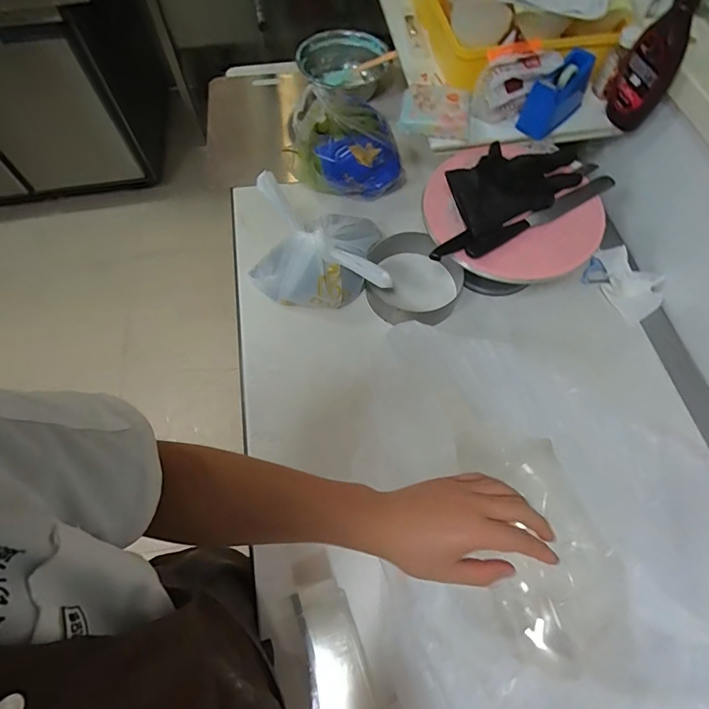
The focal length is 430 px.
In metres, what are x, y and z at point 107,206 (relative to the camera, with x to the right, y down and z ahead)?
(-1.400, -0.839, 2.423)

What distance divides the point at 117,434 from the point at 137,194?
2.453 m

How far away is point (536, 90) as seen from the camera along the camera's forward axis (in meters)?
0.735

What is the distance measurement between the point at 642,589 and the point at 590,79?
85.3 centimetres

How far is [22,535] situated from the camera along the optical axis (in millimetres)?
192

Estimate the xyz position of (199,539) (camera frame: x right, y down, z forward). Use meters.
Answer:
(-0.143, 0.170, 0.394)

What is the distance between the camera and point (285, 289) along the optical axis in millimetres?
759

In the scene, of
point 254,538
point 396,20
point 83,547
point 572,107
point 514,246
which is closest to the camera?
point 83,547

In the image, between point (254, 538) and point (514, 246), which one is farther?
point (514, 246)

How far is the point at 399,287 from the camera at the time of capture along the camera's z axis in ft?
2.746

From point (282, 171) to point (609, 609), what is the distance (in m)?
0.918

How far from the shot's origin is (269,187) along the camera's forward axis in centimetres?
67.9

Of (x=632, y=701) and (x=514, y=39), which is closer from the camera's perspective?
(x=632, y=701)

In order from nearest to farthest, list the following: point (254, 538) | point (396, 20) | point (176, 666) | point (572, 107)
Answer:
point (176, 666) < point (254, 538) < point (572, 107) < point (396, 20)

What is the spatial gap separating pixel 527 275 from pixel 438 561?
465mm

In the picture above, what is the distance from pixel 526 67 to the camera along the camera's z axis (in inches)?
28.74

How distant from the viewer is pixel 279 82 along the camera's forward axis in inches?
50.68

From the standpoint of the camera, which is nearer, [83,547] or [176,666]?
[83,547]

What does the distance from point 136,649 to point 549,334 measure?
0.767m

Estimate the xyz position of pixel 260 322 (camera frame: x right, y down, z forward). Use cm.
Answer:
(-17.2, -5.8, 78.3)

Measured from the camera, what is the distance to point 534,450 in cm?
59.1

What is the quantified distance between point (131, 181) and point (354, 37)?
70.39 inches

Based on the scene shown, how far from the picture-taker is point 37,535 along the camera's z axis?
0.197 m
